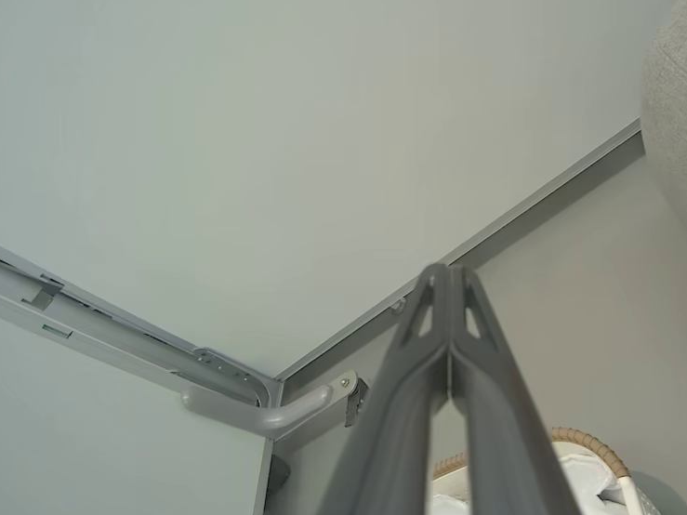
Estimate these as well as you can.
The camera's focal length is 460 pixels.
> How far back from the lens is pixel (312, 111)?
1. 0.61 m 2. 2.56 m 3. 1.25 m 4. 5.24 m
1.
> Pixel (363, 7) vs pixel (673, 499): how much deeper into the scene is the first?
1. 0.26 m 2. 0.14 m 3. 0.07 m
2.
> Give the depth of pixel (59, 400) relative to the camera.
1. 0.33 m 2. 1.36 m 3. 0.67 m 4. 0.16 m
3.
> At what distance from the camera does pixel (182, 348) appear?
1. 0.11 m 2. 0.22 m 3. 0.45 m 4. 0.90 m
4.
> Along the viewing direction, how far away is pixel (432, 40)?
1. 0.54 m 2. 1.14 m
1.
